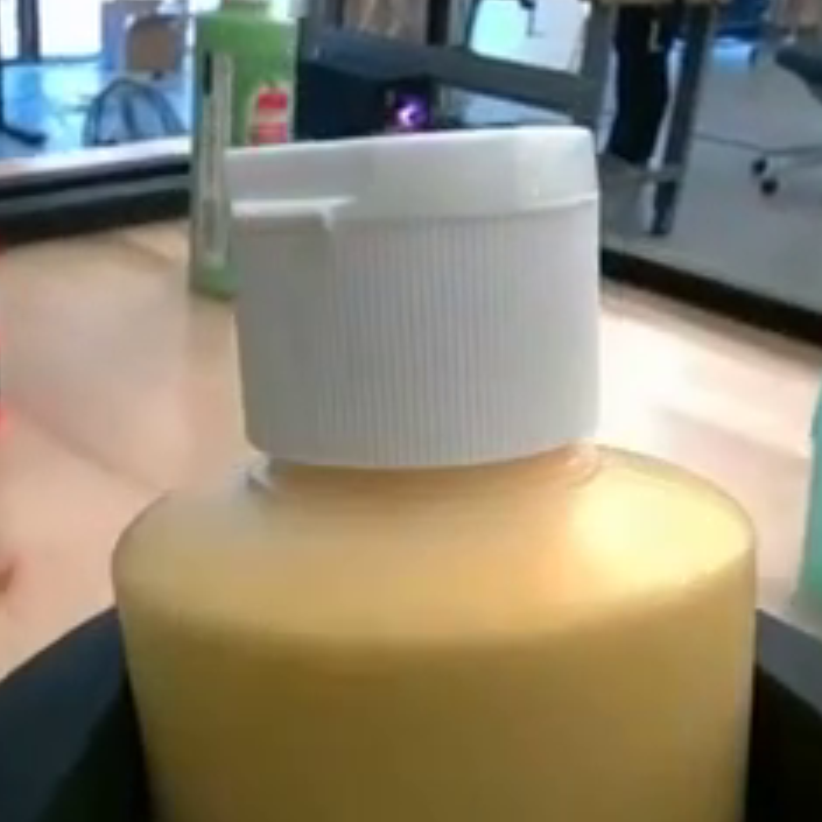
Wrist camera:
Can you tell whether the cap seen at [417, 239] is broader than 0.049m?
no
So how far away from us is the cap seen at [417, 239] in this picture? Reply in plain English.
I'd say 0.073m.
